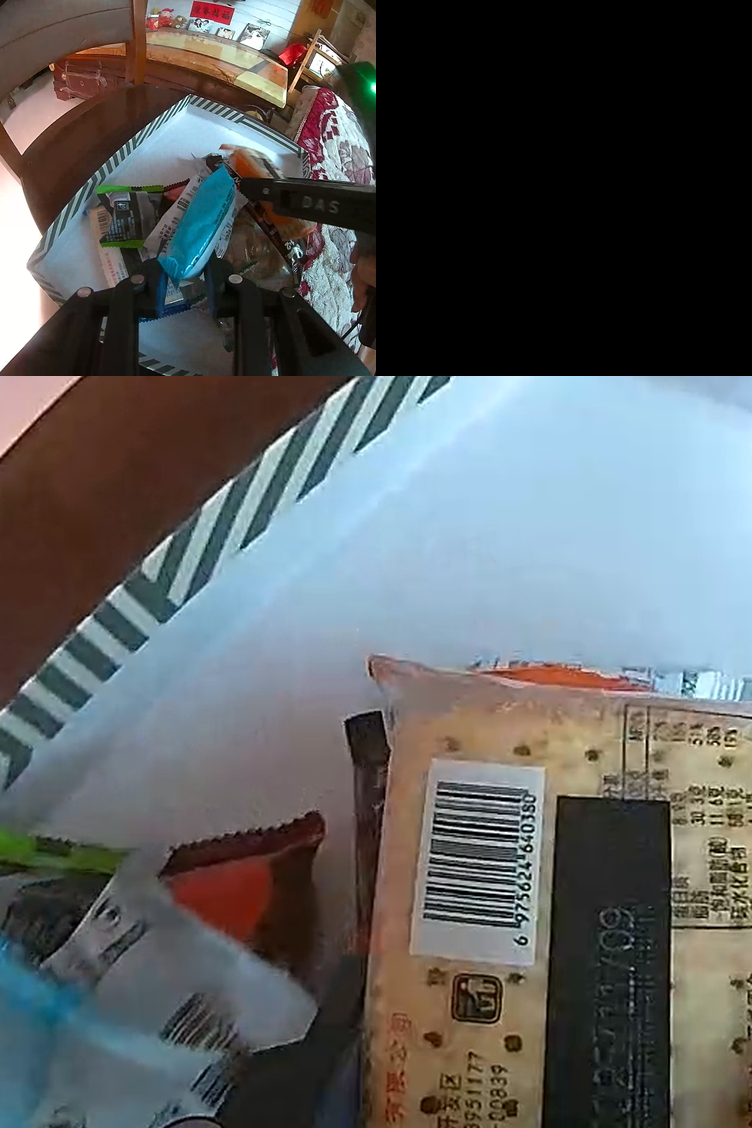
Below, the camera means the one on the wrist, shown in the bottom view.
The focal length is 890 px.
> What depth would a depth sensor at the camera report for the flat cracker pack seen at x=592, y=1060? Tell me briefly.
I'd say 9.7 cm.
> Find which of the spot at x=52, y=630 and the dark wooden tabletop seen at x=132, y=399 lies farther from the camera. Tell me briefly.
It's the dark wooden tabletop seen at x=132, y=399.
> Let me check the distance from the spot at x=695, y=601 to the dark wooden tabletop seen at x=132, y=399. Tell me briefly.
Approximately 25.6 cm.
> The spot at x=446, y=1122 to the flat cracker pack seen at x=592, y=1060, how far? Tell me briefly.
Estimated: 1.9 cm.
